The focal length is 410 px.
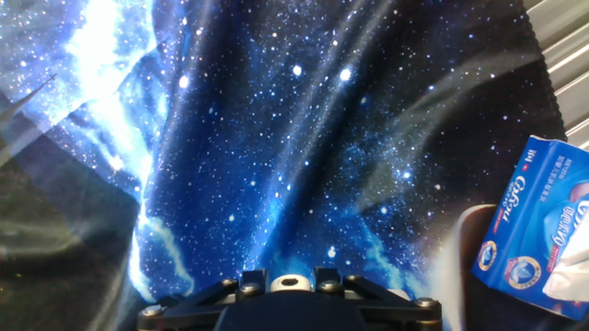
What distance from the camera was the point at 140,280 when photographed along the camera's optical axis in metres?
0.352

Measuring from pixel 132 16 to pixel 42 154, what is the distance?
0.486 ft

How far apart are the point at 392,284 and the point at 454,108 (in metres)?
0.161

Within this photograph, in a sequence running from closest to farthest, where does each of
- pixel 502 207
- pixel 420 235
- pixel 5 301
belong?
pixel 502 207
pixel 420 235
pixel 5 301

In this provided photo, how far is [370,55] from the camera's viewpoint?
35.3cm

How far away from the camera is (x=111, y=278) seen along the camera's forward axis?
1.272ft

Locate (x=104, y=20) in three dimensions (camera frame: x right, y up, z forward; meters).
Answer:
(-0.167, 0.122, 0.361)

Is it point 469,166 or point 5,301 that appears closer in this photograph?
point 469,166

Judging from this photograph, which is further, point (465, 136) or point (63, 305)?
point (63, 305)

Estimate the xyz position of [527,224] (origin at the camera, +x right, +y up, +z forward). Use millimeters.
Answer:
(172, -47, 312)

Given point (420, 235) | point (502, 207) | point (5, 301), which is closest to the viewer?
point (502, 207)

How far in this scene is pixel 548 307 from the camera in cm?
30.8

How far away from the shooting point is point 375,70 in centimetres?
35.5

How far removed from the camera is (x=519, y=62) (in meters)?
0.343

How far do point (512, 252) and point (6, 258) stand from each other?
43.2 centimetres

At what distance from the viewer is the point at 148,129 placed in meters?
0.373

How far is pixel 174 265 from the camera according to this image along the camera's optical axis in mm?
362

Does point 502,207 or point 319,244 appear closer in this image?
point 502,207

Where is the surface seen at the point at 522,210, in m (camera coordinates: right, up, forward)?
(0.170, -0.036, 0.316)

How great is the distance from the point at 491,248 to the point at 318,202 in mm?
144

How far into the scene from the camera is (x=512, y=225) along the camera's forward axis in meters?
0.318

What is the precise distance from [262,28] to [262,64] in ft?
0.102

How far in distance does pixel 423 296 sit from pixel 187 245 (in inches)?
8.30
